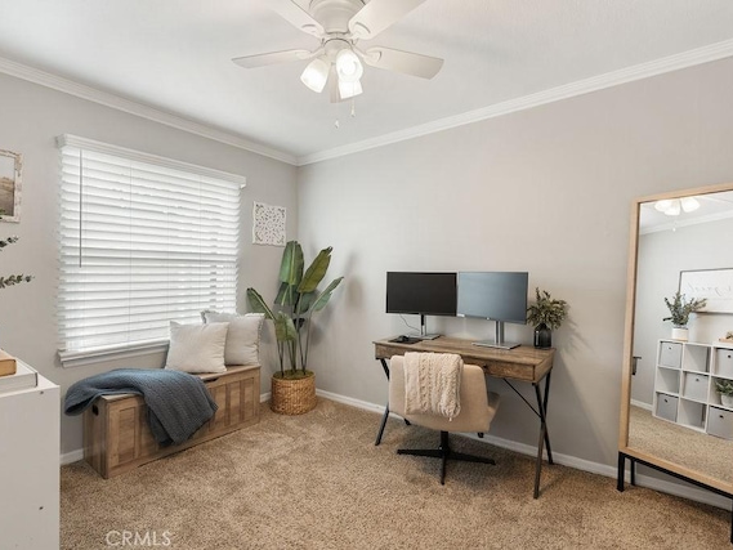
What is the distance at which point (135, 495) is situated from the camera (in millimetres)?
2286

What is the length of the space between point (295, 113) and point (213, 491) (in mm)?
2667

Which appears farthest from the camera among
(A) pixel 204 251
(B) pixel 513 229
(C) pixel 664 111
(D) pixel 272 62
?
(A) pixel 204 251

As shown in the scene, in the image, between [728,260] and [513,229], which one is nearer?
[728,260]

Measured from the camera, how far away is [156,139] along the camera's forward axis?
3.15 meters

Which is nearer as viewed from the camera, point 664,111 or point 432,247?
point 664,111

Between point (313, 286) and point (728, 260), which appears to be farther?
point (313, 286)

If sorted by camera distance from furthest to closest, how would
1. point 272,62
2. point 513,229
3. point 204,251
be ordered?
point 204,251
point 513,229
point 272,62

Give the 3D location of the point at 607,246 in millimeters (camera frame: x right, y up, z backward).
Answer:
(1530, 181, -2537)

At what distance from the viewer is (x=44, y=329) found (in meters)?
2.59

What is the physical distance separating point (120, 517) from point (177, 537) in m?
0.39

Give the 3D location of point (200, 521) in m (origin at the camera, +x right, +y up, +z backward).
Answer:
(-0.86, -1.27, -2.07)

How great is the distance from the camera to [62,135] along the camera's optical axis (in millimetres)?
2616

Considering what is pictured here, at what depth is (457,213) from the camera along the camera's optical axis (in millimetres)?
3200

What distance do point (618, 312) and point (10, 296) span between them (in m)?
3.76

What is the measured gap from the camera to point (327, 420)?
3.43 metres

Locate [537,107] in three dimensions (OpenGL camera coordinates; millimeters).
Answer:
(1202, 1176, -2803)

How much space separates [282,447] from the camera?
9.55 feet

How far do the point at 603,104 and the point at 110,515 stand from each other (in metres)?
3.72

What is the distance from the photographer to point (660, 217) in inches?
89.6

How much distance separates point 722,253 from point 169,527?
3.15 metres

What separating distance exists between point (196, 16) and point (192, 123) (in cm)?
150

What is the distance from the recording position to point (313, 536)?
1.95 metres
